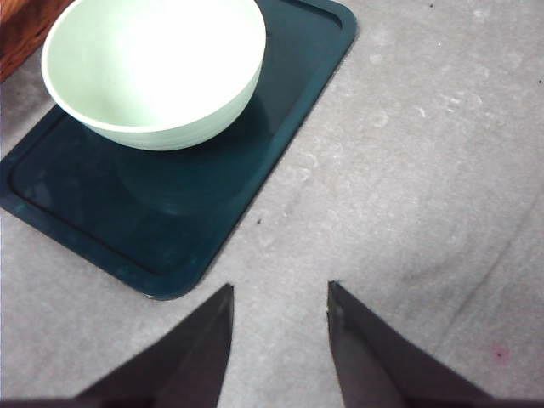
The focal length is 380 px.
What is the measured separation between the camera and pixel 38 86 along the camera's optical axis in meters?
0.30

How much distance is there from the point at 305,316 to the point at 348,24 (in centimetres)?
22.9

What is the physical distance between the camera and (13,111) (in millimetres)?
287

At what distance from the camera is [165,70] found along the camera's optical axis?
0.939ft

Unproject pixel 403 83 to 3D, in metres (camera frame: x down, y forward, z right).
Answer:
(-0.091, 0.293, 0.094)

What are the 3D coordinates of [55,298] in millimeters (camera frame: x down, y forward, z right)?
(58, 232, -134)

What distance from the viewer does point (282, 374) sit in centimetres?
21.4

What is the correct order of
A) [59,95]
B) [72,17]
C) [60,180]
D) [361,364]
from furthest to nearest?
[60,180] > [72,17] > [59,95] > [361,364]

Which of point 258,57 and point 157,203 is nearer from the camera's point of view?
point 258,57

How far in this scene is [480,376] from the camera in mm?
212

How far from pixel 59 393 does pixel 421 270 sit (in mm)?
218

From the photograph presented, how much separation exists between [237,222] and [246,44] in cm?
11.8

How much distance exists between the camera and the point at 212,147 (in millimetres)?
270

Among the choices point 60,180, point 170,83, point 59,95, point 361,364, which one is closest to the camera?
point 361,364

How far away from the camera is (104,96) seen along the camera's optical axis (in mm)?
258

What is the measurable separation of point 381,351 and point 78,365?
200mm

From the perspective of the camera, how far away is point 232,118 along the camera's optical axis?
237mm

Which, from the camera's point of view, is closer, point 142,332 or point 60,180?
point 142,332

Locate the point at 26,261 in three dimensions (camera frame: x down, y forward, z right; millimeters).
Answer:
(37, 241, -158)

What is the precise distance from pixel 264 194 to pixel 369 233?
0.239ft

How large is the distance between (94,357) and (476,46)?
34.7 cm

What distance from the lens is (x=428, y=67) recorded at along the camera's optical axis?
0.981 feet
